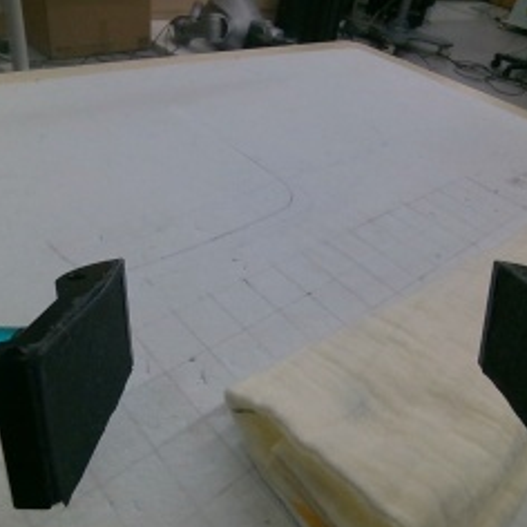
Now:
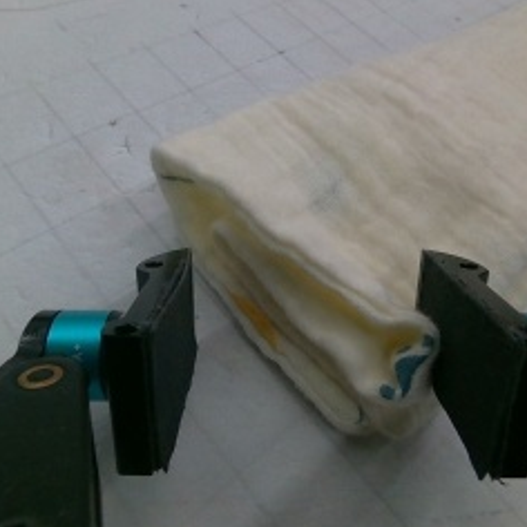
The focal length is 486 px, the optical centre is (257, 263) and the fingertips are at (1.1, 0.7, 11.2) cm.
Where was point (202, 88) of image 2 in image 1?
[254, 327]
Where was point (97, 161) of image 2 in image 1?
[183, 392]
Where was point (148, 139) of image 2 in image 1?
[218, 371]
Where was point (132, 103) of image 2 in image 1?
[204, 342]
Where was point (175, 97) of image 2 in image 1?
[235, 335]
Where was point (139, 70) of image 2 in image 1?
[207, 314]
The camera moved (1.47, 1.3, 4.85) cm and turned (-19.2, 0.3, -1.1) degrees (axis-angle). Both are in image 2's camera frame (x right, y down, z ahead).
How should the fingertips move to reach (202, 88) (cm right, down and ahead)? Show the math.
Match in image 1: (254, 327)
Lens distortion: small
Corrected for the turn = (254, 327) rotated by (19.2, -0.3, 1.1) degrees = (252, 162)
Shift in y = 162 − 88 = 74 px
Pixels from centre = 162 − 263 = -101 px
Depth = (focal length × move down − pixels from centre × move ahead) / shift = (486 × 1.3 − (-101) × 4.85) / 74 = (631.8 − (-489.85)) / 74 = 1121.65 / 74 = 15.2 cm
Right of the camera = (x − centre x) × depth / focal length = (202 − 257) × 15.2 / 486 = -1.7 cm
Down from the camera = (y − centre y) × depth / focal length = (88 − 263) × 15.2 / 486 = -5.5 cm
Offset = (right, down, depth) − fingertips = (-1.7, -5.5, 15.2) − (1.1, 0.7, 11.2) = (-2.8, -6.2, 4.0) cm
Between the fingers? no
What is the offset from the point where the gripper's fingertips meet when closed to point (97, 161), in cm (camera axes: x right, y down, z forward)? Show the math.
Match in image 1: (183, 392)
Lens distortion: small
Corrected for the turn = (183, 392) rotated by (19.2, -0.3, 1.1) degrees = (182, 225)
Shift in x = 182 − 97 = 85 px
Pixels from centre = 182 − 257 = -75 px
Depth = (focal length × move right − pixels from centre × move ahead) / shift = (486 × 1.47 − (-75) × 4.85) / 85 = (714.42 − (-363.75)) / 85 = 1078.17 / 85 = 12.7 cm
Right of the camera = (x − centre x) × depth / focal length = (97 − 257) × 12.7 / 486 = -4.2 cm
Down from the camera = (y − centre y) × depth / focal length = (161 − 263) × 12.7 / 486 = -2.7 cm
Offset = (right, down, depth) − fingertips = (-4.2, -2.7, 12.7) − (1.1, 0.7, 11.2) = (-5.3, -3.4, 1.5) cm
Between the fingers? no
